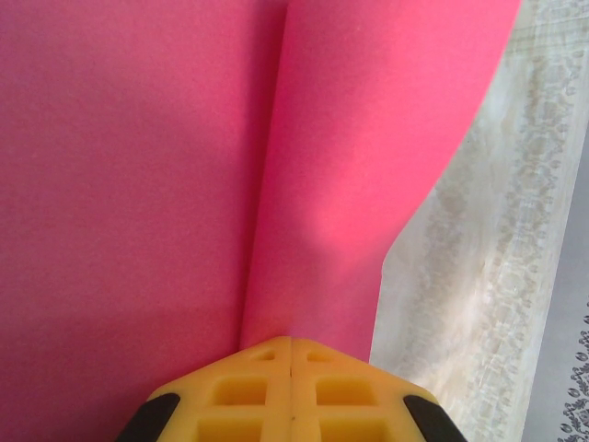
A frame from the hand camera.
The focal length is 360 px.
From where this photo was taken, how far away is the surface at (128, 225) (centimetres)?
6.2 centimetres

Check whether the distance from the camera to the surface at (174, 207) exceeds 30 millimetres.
yes

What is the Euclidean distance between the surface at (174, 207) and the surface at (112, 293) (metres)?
0.018 metres

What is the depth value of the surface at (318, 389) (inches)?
2.8 inches

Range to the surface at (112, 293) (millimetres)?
63 millimetres

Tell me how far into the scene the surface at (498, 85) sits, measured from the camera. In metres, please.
0.191 metres

